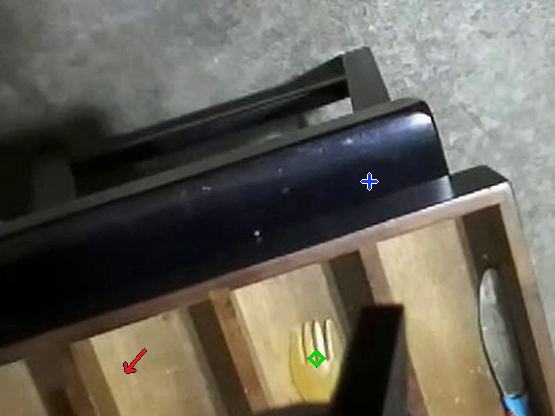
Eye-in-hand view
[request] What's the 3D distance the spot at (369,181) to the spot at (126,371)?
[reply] 14.9 cm.
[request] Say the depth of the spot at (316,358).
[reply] 51.2 cm.
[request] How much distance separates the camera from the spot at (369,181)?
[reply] 50.5 cm.
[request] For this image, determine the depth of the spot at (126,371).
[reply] 51.5 cm.
